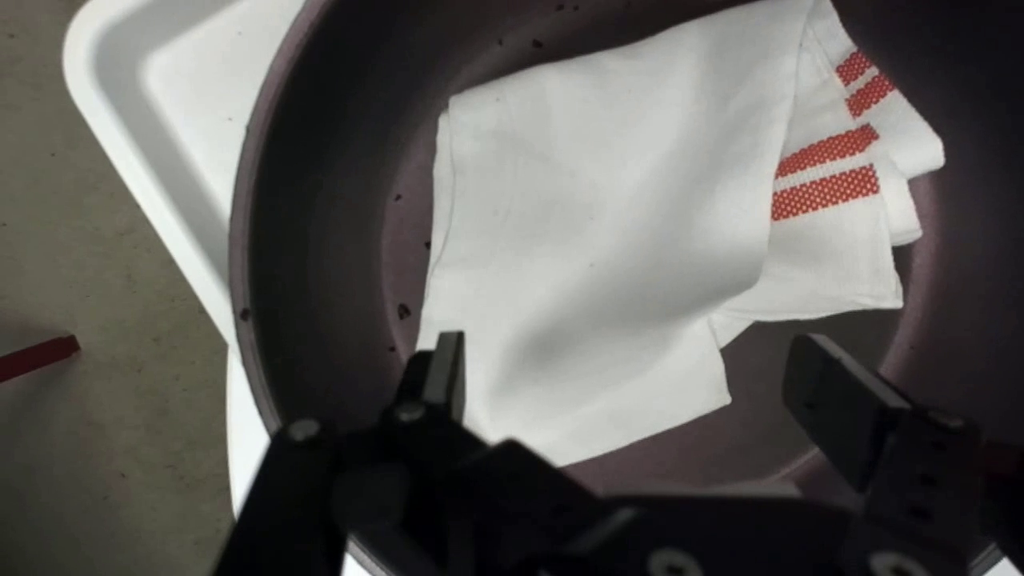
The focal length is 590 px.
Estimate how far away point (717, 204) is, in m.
0.202
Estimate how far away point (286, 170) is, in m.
0.226
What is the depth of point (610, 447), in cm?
25.6
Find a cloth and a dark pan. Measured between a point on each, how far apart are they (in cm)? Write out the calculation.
Cloth: at (649, 225), depth ≈ 23.0 cm
Dark pan: at (378, 57), depth ≈ 23.8 cm
Difference across the image ≈ 12.8 cm
Depth difference = 23.8 − 23.0 = 0.8 cm
Straight-line distance = √(difference across the image² + depth difference²) = √(12.8² + 0.8²) = 12.8 cm
